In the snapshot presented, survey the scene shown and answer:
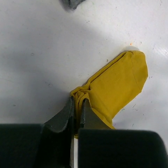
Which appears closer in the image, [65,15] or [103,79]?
[65,15]

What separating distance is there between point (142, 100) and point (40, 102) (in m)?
0.20

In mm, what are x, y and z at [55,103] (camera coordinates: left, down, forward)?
(30, 21, 147)

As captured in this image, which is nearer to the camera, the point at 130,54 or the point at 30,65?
the point at 30,65

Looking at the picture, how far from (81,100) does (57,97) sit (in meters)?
0.03

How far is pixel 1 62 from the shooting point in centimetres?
10.4

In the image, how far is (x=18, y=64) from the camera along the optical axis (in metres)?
0.11

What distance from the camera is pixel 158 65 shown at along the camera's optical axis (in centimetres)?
24.2

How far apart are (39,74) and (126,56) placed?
0.11 metres

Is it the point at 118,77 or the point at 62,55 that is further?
the point at 118,77

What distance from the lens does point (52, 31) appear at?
0.12 meters

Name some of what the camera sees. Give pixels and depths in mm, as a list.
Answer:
- white tabletop [20, 52]: 109 mm
- mustard-yellow sock [118, 85]: 187 mm

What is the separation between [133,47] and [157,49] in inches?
2.63

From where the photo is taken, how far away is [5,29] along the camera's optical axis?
0.10m

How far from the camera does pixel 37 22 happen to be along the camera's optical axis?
10.8cm

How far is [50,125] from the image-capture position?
0.250ft

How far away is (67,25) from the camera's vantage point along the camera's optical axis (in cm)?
12.3

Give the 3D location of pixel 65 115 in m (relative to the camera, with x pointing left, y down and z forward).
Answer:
(0.013, 0.022, 0.094)
